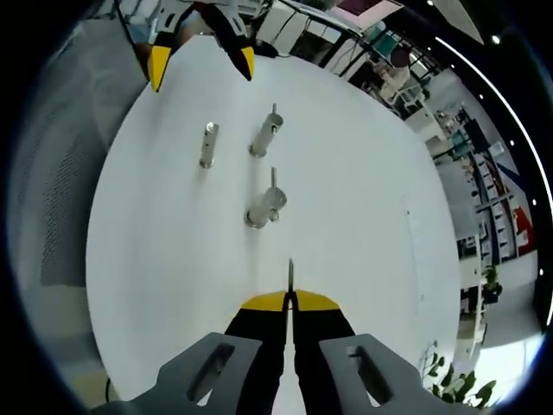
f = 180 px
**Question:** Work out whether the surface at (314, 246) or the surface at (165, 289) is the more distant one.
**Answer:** surface at (314, 246)

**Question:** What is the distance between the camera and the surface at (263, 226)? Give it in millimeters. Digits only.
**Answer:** 209

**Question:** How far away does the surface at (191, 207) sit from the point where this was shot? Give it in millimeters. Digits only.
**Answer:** 178

